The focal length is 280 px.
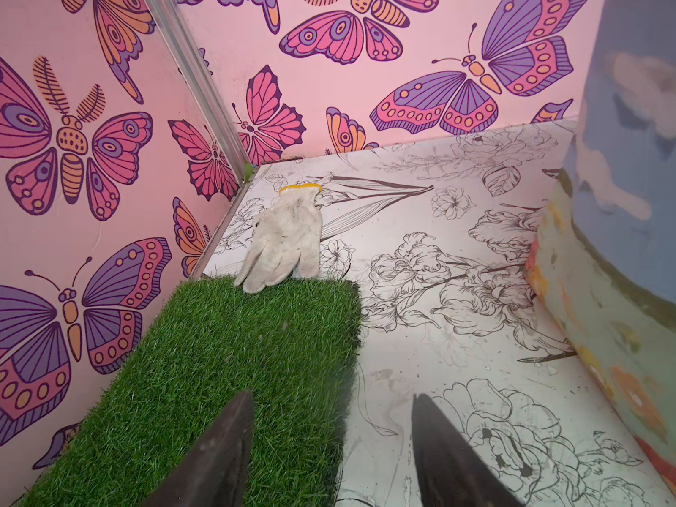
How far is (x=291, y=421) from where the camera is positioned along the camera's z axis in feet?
0.839

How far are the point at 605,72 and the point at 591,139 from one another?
2.9 cm

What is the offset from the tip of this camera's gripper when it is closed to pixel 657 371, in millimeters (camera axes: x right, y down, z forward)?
(164, 7, 53)

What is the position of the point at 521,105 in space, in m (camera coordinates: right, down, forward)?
(0.303, -0.230, 0.471)

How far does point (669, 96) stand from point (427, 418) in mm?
129

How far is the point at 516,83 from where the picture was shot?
449 mm

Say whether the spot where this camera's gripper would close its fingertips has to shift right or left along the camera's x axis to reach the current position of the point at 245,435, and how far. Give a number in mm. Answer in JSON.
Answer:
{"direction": "left", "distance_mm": 27}

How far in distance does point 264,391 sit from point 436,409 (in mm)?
234

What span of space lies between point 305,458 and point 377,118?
48.9 cm

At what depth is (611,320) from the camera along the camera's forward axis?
0.168m

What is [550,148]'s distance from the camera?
16.72 inches

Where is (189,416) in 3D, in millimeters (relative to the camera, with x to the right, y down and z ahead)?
(-146, 149, 278)

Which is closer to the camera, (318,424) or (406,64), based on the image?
(318,424)

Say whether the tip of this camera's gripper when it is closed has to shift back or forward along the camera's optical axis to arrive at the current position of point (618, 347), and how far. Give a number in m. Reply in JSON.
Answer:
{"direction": "forward", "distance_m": 0.075}

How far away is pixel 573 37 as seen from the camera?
1.325 ft

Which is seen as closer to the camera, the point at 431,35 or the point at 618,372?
the point at 618,372

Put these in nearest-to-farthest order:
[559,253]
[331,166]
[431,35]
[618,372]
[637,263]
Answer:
[637,263], [618,372], [559,253], [431,35], [331,166]

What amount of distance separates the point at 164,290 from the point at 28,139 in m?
0.236

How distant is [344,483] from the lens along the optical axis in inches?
8.97

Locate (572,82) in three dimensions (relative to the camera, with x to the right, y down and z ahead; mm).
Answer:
(361, -247, 440)

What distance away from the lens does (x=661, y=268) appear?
12.3 cm

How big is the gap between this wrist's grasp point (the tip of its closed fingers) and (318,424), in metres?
0.180

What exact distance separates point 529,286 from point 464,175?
0.653 feet

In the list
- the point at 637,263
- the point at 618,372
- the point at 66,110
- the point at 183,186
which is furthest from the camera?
the point at 183,186

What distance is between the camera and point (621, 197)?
13.1cm

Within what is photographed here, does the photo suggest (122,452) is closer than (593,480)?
No

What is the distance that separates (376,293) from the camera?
33.5 cm
